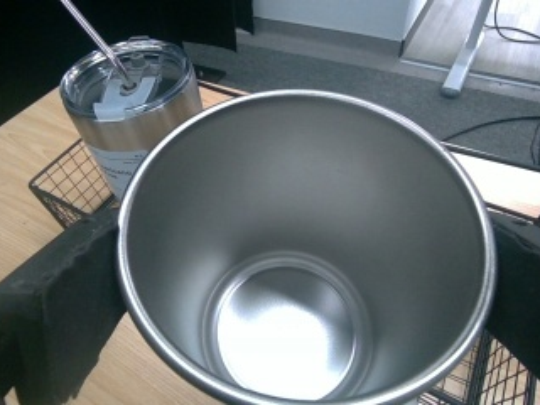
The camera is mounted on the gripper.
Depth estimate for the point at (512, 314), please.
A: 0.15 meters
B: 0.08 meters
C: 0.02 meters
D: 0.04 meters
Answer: B
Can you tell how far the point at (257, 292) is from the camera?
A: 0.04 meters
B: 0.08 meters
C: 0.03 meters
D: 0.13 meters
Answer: D
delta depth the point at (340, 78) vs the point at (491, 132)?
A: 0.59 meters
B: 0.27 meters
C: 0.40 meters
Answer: B
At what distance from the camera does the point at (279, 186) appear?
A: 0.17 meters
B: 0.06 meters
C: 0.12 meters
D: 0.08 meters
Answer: C
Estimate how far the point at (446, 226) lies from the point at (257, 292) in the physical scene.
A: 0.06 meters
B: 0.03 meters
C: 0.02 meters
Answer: A
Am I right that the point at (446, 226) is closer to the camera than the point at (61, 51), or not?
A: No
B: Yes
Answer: B
